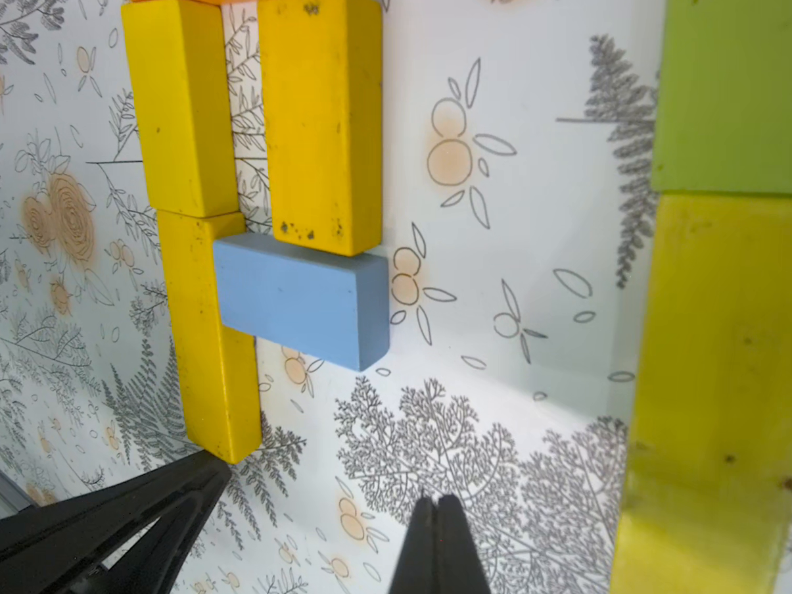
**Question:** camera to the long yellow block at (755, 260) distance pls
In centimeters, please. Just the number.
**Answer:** 7

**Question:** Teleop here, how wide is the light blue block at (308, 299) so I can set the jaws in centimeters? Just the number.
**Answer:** 3

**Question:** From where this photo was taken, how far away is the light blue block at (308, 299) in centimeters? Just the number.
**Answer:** 13

